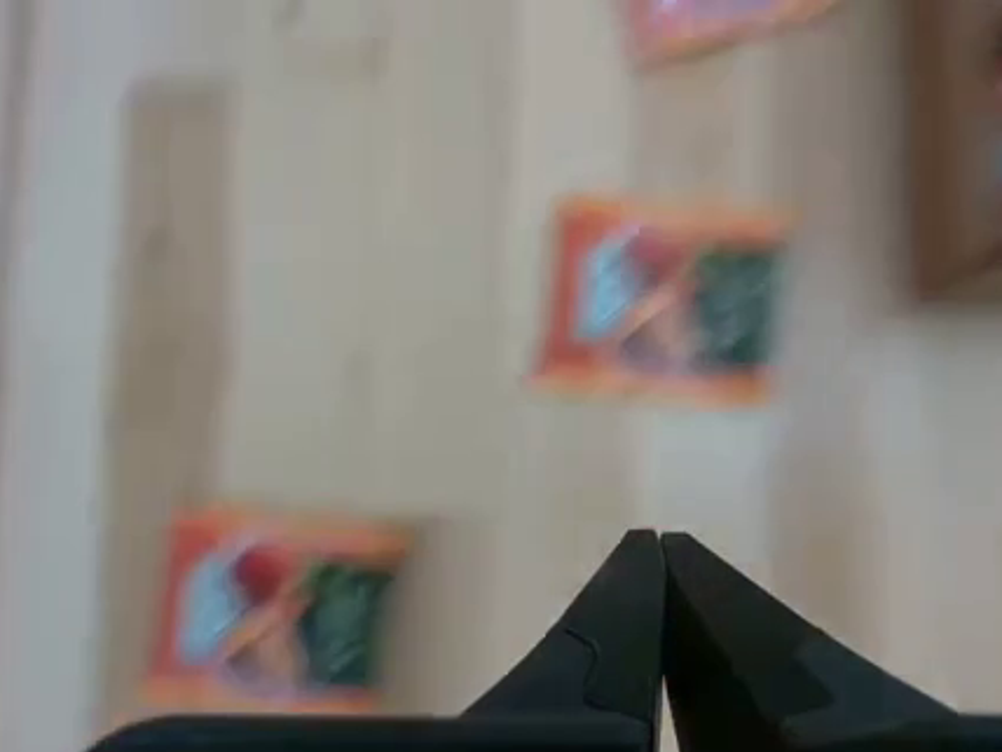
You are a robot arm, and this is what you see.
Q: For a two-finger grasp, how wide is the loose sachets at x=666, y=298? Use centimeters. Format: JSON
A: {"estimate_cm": 7.6}
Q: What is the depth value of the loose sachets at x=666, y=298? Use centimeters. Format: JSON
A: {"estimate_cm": 25.5}
